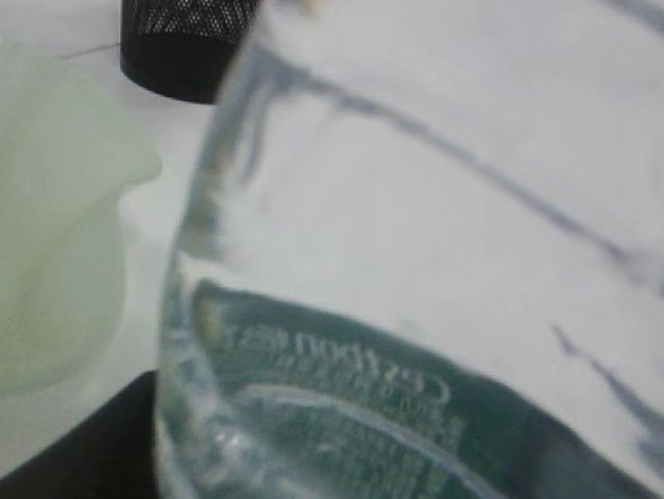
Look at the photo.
Input: Give me the range from the camera to the spot at (117, 81).
(a) 0.24 metres
(b) 0.34 metres
(c) 0.16 metres
Output: b
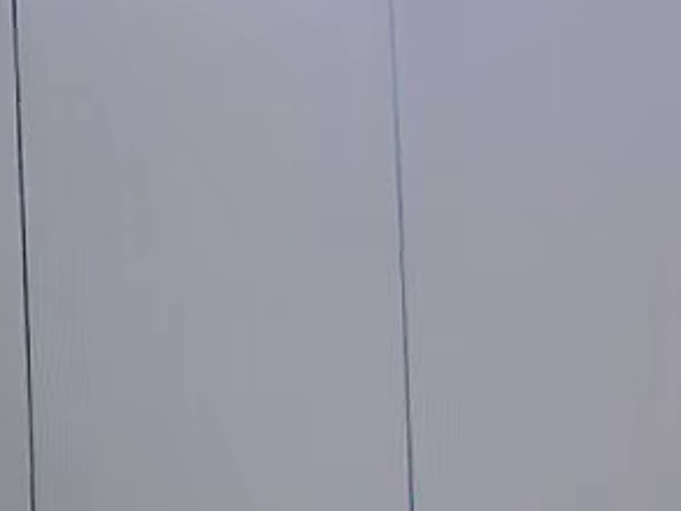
Input: Give me the range from the camera to the spot at (568, 112).
(a) 1.77 metres
(b) 1.10 metres
Output: b
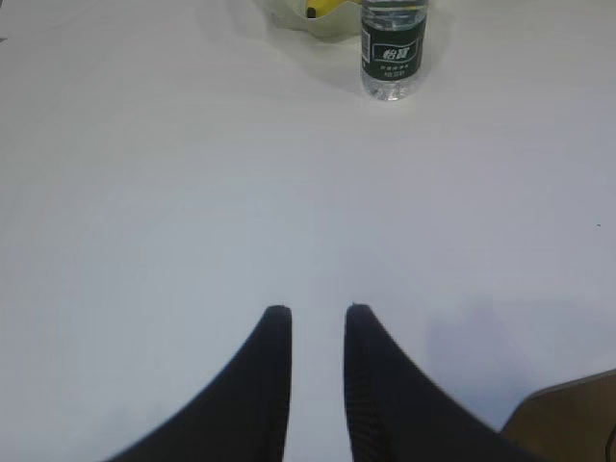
Input: Give me the range from the camera to the spot at (419, 237).
(a) 0.23 metres
(b) 0.14 metres
(c) 0.38 metres
(d) 0.62 metres
Output: c
